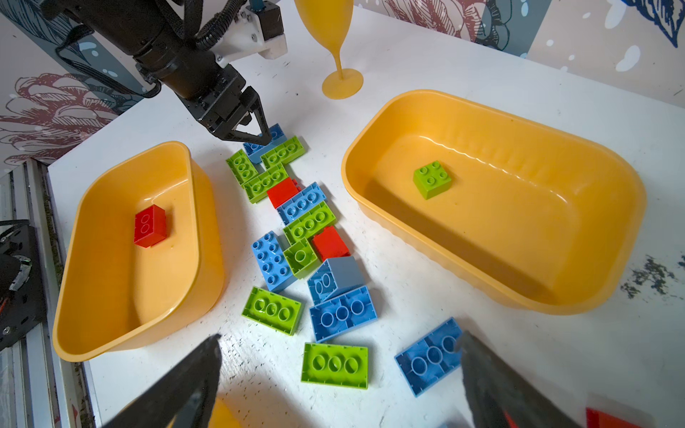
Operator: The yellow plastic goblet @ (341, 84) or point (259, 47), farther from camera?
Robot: The yellow plastic goblet @ (341, 84)
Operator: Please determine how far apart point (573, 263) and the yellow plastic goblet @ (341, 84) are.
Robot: 0.389m
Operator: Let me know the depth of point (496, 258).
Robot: 0.251m
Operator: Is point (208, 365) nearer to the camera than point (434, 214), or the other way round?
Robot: Point (208, 365)
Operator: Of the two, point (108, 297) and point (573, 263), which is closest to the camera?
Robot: Point (573, 263)
